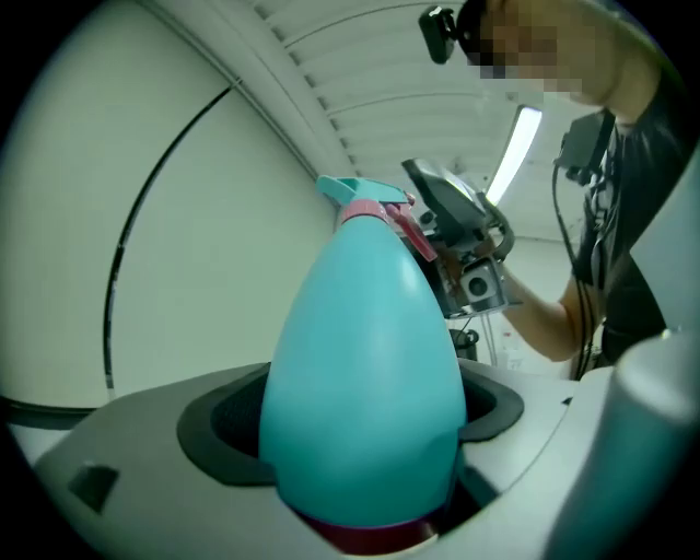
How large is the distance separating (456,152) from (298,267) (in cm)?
211.9

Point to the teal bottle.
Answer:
(365,360)

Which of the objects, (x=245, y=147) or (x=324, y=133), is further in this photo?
(x=324, y=133)

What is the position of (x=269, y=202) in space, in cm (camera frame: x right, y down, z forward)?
(-67.7, -61.5, 115.7)

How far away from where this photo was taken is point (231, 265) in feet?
3.005

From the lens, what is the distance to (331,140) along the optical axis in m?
1.402

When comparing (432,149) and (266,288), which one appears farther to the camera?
(432,149)

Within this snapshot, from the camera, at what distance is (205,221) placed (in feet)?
2.386

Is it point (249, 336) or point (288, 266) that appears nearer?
point (249, 336)

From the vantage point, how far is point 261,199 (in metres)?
1.085

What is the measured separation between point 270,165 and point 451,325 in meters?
2.776

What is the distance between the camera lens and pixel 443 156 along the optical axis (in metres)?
1.490

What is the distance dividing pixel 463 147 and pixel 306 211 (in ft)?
6.002

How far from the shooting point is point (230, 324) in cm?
91.2

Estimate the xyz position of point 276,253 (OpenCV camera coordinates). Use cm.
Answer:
(-65.0, -22.4, 127.9)

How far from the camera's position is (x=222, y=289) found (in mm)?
866

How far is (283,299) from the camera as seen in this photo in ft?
4.555

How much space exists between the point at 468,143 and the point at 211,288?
2.558 m
